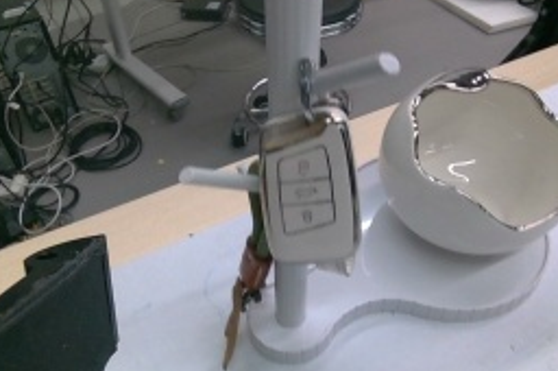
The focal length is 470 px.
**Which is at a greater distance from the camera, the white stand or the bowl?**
the bowl

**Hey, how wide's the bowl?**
12.3 cm

